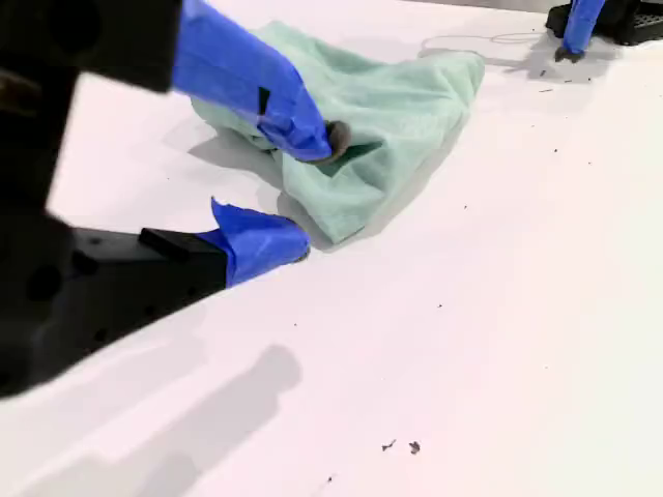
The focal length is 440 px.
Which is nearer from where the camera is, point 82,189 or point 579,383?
point 579,383

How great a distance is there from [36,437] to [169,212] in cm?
10.5

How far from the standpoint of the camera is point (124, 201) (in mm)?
209

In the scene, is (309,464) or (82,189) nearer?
(309,464)

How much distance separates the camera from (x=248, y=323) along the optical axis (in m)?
0.16

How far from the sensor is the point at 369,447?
0.12 meters

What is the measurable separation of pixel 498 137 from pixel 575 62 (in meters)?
0.17

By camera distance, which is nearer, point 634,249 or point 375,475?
point 375,475

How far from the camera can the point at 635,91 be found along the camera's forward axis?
340 mm

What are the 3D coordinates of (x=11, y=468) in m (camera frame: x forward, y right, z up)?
(0.122, -0.091, -0.067)

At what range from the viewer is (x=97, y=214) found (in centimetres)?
20.1

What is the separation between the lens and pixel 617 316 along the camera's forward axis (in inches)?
6.44

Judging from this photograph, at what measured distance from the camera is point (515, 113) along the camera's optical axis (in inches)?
12.15

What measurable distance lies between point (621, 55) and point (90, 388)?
464 millimetres

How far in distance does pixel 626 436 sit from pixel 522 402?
2.7cm

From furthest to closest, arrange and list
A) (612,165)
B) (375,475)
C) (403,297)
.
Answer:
(612,165) → (403,297) → (375,475)

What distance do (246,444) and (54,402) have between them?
61 millimetres

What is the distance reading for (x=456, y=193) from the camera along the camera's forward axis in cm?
23.0

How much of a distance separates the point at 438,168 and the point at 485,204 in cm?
4.2

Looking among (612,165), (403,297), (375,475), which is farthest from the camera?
(612,165)

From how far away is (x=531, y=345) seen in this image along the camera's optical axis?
15.3 centimetres

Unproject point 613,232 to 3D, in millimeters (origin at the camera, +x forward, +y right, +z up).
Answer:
(205, 117, 4)

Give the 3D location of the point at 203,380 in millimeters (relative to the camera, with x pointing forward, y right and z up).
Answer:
(143, -48, -49)
